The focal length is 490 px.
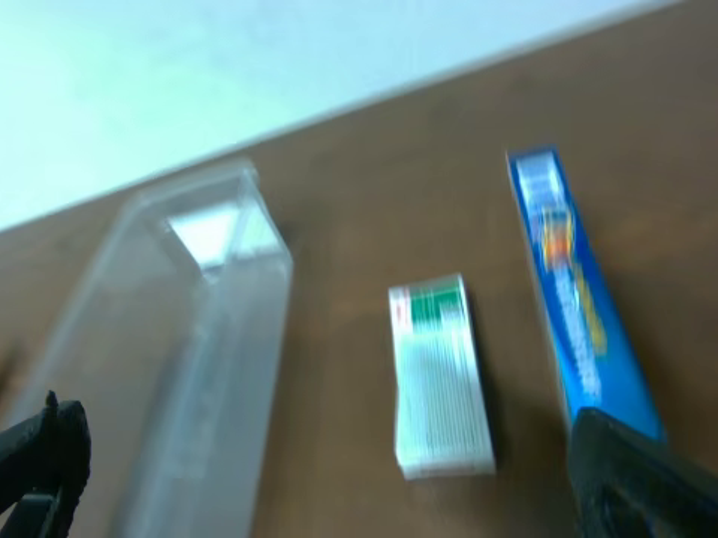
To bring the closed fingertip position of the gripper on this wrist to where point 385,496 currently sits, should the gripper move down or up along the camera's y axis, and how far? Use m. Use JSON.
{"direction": "down", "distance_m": 0.097}

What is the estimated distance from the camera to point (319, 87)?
602mm

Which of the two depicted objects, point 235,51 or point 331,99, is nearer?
point 235,51

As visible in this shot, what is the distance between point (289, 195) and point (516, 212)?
0.25 m

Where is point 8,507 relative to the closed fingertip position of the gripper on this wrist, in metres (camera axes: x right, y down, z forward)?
(-0.047, 0.002, -0.024)

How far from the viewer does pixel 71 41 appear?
1.830 ft

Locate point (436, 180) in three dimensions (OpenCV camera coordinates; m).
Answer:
(0.072, -0.084, 0.463)

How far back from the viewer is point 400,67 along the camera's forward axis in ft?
1.92

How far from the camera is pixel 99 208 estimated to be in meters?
0.68

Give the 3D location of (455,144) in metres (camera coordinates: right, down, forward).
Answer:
(0.095, -0.125, 0.490)

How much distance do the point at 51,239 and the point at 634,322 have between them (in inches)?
28.24

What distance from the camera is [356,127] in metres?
0.58

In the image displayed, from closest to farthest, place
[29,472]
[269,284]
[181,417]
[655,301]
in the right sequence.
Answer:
[29,472] → [655,301] → [181,417] → [269,284]

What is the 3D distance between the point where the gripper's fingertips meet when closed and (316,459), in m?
0.23

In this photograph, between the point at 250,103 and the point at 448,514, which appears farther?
the point at 250,103

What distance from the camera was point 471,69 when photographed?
1.904ft

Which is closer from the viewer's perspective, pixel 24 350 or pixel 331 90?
pixel 24 350

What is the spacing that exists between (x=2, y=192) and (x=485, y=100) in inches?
28.27

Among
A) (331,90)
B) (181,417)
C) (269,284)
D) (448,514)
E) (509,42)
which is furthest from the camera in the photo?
(331,90)

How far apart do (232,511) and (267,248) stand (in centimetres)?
23.1

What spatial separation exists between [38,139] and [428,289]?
62.2 cm

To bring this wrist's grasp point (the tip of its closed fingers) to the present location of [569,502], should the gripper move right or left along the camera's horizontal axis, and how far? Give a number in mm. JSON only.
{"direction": "right", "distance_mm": 112}

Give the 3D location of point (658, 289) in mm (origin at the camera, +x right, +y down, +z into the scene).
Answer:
(187, 12, 314)

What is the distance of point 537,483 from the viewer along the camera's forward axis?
0.856 feet

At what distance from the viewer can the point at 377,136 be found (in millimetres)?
553

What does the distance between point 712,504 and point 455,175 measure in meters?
0.41

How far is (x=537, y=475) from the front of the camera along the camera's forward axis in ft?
0.86
